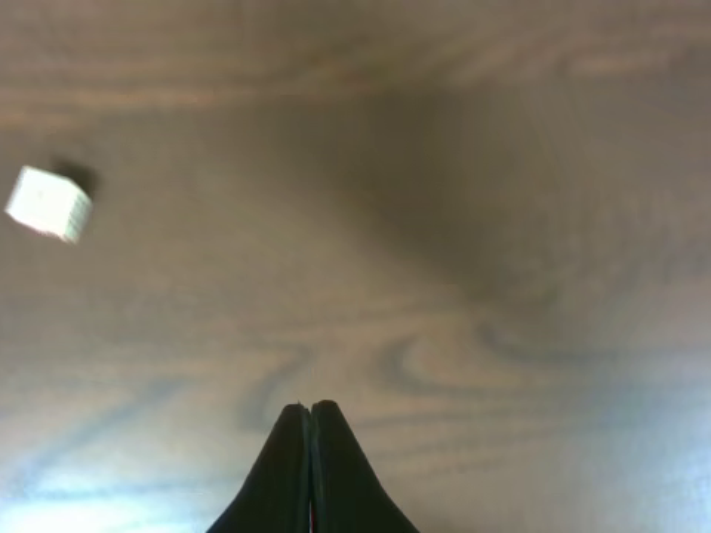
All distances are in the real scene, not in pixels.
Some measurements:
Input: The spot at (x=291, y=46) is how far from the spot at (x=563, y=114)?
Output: About 22.4cm.
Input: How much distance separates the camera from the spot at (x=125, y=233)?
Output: About 30.0cm.
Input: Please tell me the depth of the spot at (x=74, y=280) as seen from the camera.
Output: About 28.8cm.
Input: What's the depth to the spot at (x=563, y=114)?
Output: About 40.4cm.
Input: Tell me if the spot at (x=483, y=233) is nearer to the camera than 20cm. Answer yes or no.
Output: No.
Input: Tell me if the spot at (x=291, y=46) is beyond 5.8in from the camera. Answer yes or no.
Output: Yes.
